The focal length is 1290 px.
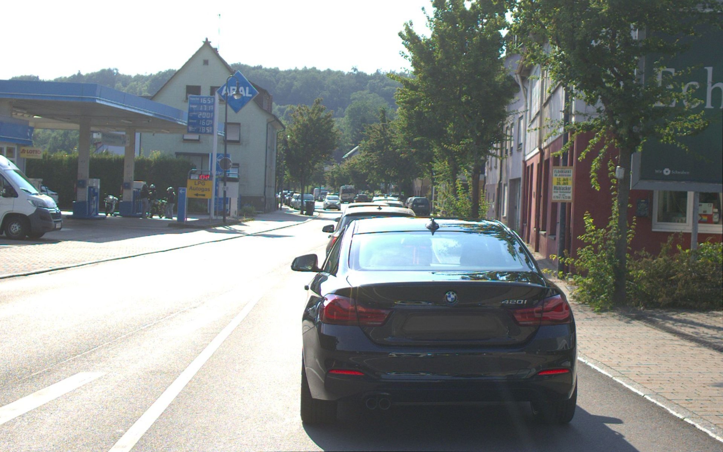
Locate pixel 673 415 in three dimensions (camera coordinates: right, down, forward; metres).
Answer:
(2.27, 1.39, 9.30)

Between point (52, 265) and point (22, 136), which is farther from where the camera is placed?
point (22, 136)

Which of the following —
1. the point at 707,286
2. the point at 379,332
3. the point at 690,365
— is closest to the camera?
the point at 379,332

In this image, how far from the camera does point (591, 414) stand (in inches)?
349

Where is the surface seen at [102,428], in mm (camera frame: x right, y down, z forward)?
(-1692, 1356, 8499)

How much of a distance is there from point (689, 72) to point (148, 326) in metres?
8.93

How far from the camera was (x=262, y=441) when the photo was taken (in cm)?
814

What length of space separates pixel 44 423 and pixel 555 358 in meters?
3.52

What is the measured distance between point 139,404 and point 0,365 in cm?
274

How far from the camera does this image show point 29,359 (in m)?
12.0

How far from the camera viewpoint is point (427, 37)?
3564 cm

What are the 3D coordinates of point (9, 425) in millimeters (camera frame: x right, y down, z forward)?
(-2340, 1355, 8635)

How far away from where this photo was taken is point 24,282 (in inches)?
871

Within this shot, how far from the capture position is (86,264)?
28092mm

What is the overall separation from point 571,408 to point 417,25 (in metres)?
28.7

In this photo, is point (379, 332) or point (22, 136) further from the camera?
point (22, 136)

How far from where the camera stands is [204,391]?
10.2 m

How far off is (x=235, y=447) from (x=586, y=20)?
1119cm

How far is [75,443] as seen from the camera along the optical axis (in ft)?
26.1

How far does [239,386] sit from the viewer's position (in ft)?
34.4

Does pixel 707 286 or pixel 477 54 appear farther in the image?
pixel 477 54

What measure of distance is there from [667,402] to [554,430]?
1.79 m

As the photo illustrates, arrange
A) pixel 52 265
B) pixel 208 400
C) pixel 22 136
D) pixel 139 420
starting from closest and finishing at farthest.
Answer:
pixel 139 420 → pixel 208 400 → pixel 52 265 → pixel 22 136
